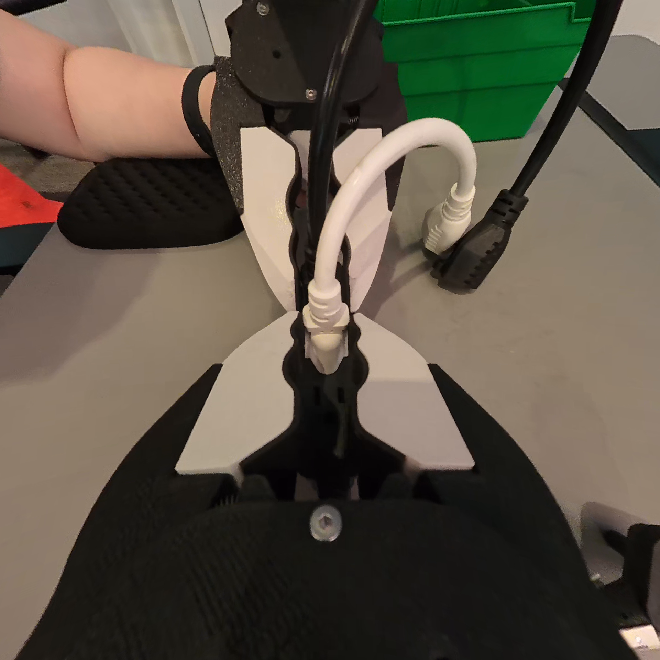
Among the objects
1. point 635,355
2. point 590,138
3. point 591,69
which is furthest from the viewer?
point 590,138

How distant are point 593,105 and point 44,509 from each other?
626 millimetres

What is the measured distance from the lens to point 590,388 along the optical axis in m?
0.169

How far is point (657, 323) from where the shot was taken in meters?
0.188

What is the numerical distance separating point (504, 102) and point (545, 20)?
5.8 centimetres

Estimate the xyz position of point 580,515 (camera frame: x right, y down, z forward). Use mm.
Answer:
(125, 92, 138)

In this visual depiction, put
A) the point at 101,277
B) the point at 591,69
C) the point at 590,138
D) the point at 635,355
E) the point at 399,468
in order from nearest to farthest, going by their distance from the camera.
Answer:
the point at 399,468, the point at 591,69, the point at 635,355, the point at 101,277, the point at 590,138

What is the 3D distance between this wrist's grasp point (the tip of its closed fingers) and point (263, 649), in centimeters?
11.9

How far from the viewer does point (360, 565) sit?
4.5 centimetres

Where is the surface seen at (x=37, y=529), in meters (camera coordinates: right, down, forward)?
(-0.155, 0.106, 0.147)

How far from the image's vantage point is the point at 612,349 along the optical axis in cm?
18.1

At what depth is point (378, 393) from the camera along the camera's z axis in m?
0.083

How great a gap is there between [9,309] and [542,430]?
15.46 inches

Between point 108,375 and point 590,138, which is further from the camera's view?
point 590,138

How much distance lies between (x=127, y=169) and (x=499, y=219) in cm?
34.0

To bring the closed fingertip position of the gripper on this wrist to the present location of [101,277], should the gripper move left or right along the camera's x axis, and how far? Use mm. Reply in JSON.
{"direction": "left", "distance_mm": 193}

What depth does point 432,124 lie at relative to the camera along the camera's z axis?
0.101 m

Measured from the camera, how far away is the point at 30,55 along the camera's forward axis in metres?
0.235

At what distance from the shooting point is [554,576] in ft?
0.154

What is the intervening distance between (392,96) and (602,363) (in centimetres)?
20.2

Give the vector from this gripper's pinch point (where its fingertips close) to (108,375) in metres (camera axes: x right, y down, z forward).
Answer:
(-0.151, 0.038, 0.045)

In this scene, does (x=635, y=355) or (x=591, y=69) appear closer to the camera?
(x=591, y=69)

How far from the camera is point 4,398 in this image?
0.608 ft

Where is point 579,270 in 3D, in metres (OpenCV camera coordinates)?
(0.192, -0.046, 0.214)

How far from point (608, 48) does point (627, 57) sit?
1.51 inches

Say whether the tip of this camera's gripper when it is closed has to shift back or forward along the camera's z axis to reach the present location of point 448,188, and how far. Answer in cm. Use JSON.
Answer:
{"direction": "forward", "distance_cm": 12.6}

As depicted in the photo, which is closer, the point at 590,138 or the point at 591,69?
the point at 591,69
